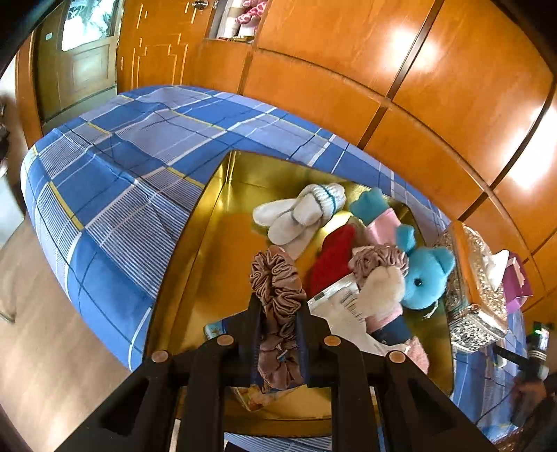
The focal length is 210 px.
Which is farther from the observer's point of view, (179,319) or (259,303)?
(179,319)

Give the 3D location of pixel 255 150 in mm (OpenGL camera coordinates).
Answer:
(-36, 160, -345)

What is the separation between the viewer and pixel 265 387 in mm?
124

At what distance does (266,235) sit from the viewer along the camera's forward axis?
0.247 meters

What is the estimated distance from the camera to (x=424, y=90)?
315mm

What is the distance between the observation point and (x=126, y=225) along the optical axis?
0.196 meters

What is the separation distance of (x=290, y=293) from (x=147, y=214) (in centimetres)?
19.8

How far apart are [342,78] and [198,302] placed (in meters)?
0.558

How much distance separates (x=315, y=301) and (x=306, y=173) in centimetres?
17.1

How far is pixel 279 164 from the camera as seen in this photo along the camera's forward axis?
26.2 centimetres

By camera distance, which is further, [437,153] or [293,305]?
[437,153]

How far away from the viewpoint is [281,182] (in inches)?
11.14

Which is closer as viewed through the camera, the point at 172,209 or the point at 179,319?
the point at 179,319

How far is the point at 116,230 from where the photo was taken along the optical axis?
18.8 cm

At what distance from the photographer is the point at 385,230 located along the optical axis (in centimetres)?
20.4

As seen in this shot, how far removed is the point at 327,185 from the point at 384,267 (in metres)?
0.139

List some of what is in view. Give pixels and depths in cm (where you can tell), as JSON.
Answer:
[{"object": "gold tray", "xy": [223, 216], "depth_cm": 24.5}, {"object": "purple box", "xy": [517, 282]}, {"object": "taupe satin scrunchie", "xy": [277, 278], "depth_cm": 10.8}, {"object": "blue teddy bear", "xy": [426, 278], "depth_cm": 16.8}, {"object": "red cloth", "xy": [331, 257], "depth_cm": 20.7}, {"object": "plastic packet", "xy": [343, 306]}]

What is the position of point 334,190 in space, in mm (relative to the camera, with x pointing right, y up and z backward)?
(70, 64, -247)
